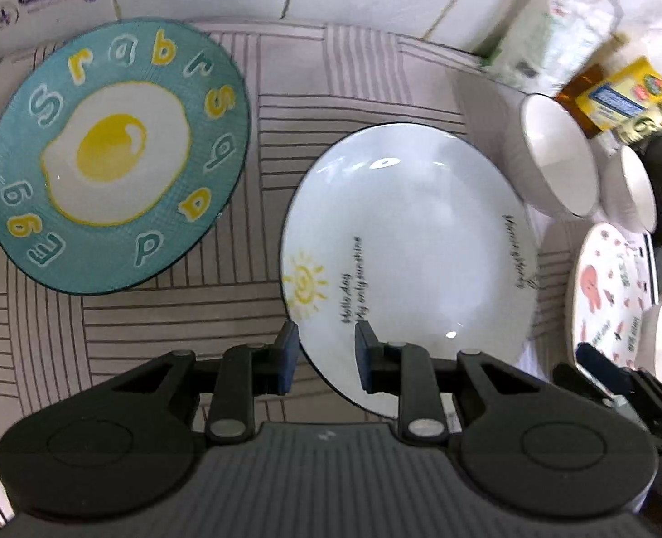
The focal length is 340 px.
The range from the camera to the spot at x=425, y=375 is 8.4 cm.
The distance from the camera to the teal plate near x=117, y=152 is 18.3 cm.
Measured from the camera, the farther of the white plate near x=411, y=261 and the spot at x=294, y=288 is the white plate near x=411, y=261.
In the real scene, the white plate near x=411, y=261 and the teal plate near x=117, y=152 are separated by 21.3 cm, point to point.
For the spot at x=595, y=346 versus the spot at x=248, y=275, closer to the camera is the spot at x=248, y=275.
The camera is separated from the spot at x=117, y=298 by 18.1 cm.
The spot at x=240, y=83 is at a depth of 18.4 cm.
The camera is separated from the spot at x=74, y=373 by 16.6 cm.
